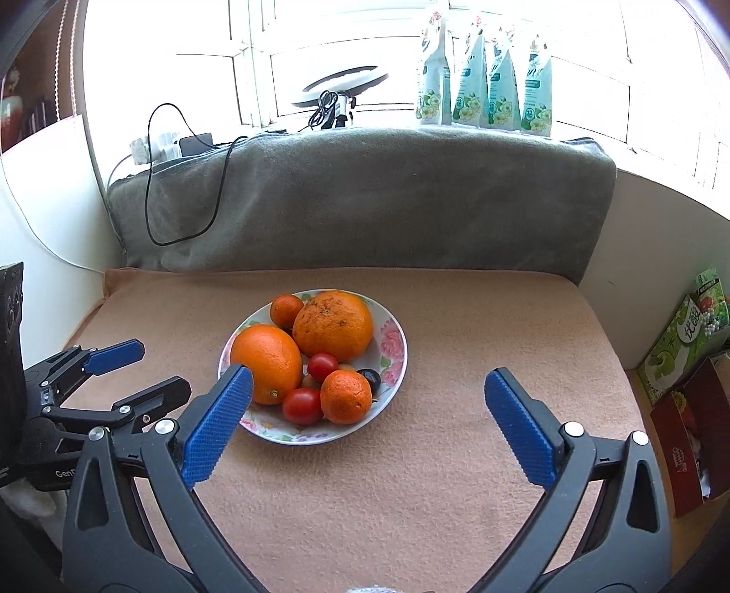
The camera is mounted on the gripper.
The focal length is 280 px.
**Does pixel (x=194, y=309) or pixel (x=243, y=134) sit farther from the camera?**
pixel (x=243, y=134)

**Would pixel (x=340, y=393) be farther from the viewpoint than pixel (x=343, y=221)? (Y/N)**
N

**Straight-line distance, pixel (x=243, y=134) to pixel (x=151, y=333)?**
87.4 centimeters

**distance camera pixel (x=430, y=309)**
31.2 centimeters

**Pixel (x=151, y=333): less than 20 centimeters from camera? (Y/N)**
N

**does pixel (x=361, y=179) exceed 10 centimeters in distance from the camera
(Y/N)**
Y

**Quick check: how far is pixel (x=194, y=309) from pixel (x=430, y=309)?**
32.1 centimeters

